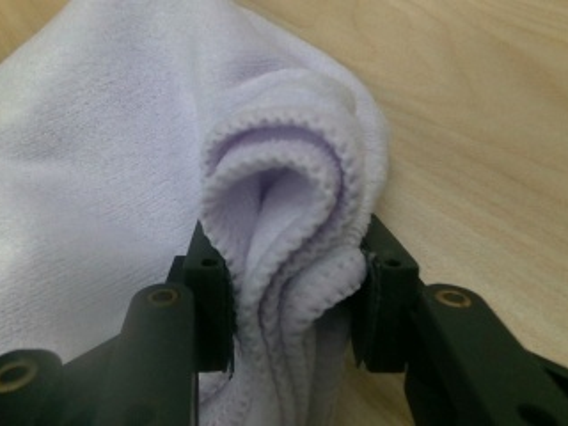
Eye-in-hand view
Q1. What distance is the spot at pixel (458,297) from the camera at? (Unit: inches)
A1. Its depth is about 2.8 in.

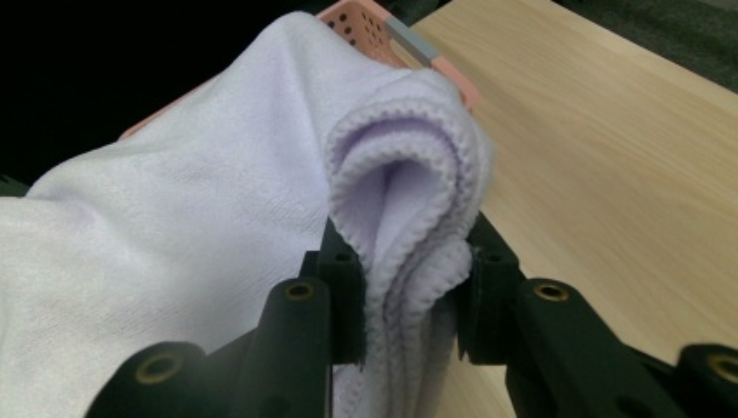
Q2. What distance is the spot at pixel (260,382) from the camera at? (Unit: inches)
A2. Its depth is about 2.0 in.

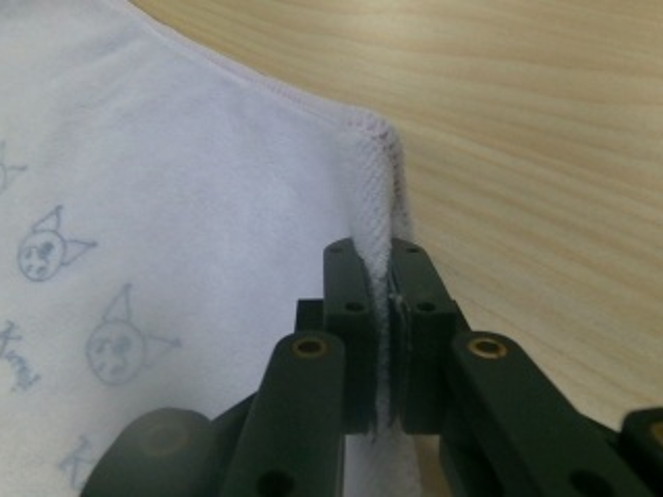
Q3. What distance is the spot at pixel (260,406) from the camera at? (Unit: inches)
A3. Its depth is about 2.3 in.

